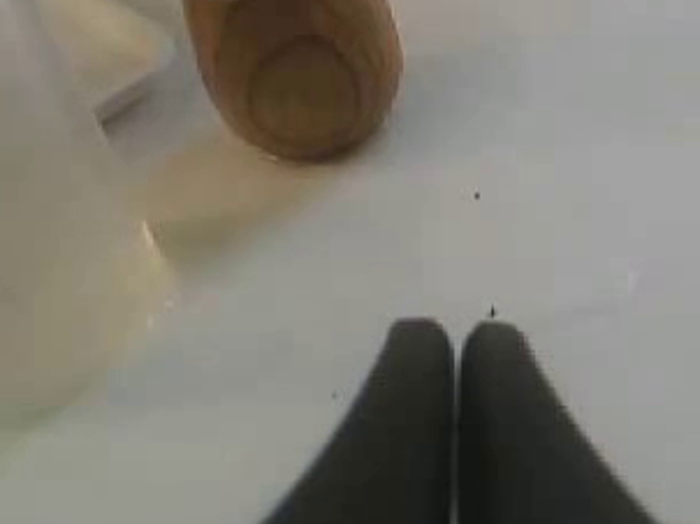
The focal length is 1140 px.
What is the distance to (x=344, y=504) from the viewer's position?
8.5 cm

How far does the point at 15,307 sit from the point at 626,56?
0.848ft

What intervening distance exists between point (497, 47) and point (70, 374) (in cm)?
22.8

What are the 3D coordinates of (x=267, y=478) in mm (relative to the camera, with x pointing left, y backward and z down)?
(24, -354, 64)

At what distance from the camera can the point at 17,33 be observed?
1.139 ft

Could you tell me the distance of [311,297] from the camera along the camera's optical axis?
1.341ft

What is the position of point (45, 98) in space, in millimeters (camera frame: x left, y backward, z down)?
(95, -363, -51)

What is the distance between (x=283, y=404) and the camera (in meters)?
0.375

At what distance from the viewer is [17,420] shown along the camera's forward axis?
40.4 cm

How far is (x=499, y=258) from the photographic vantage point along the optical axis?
396 mm

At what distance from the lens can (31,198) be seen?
36.9 centimetres

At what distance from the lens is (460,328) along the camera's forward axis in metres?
0.377

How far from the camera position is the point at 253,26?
41.8 centimetres

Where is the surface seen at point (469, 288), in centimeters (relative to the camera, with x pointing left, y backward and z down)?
(-4.1, -39.0, 0.9)

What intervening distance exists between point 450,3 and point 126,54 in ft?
0.543

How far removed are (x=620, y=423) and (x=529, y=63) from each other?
0.661 feet

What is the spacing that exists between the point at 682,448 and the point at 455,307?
0.094 meters

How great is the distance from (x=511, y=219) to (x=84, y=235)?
14.8 centimetres
